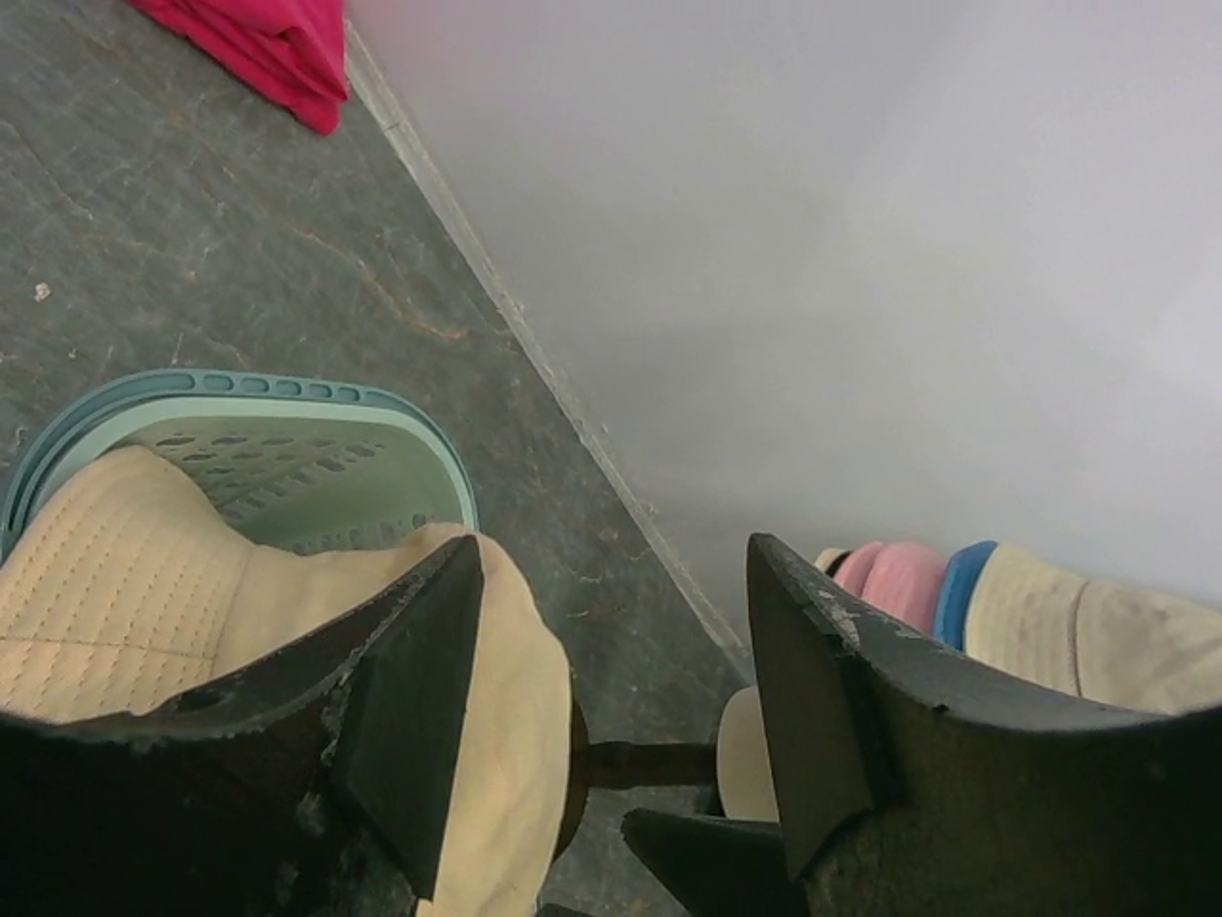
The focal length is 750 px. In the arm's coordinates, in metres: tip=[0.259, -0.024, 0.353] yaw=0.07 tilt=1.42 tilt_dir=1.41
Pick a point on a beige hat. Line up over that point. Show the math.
Beige hat: at (138, 600)
Where the gripper would land: (204, 630)
Gap right in the image ≈ -0.018 m
Gap up in the image ≈ 0.007 m
Image right, in the arm's axes = (cos(yaw), sin(yaw)) = (cos(0.07), sin(0.07)) = (0.998, 0.070)
Image up, in the arm's axes = (-sin(yaw), cos(yaw)) = (-0.070, 0.998)
Move = gap right × image right + gap up × image up = -0.018 × (0.998, 0.070) + 0.007 × (-0.070, 0.998) = (-0.018, 0.006) m
New position = tip + move = (0.259, -0.024) + (-0.018, 0.006) = (0.241, -0.018) m
Length of the move = √((-0.018)² + 0.006²) = 0.019 m
Lined up to begin with (within 0.02 m)? 0.019 < 0.02, so yes
